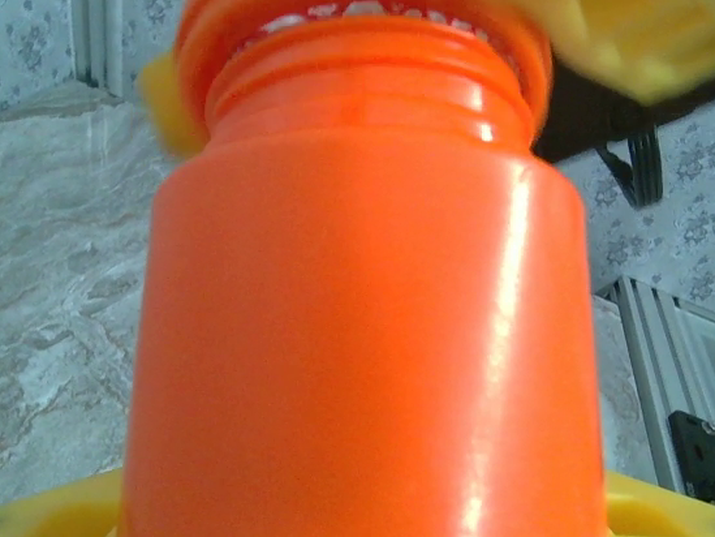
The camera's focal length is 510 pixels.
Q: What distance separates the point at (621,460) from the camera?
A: Approx. 43.3 cm.
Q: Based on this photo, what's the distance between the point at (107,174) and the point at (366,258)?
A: Approx. 52.3 cm.
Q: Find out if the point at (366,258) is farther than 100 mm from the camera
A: No.
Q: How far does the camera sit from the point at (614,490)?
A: Approx. 6.9 cm.
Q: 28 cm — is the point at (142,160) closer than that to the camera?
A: No.
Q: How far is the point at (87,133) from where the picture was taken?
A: Approx. 53.7 cm.
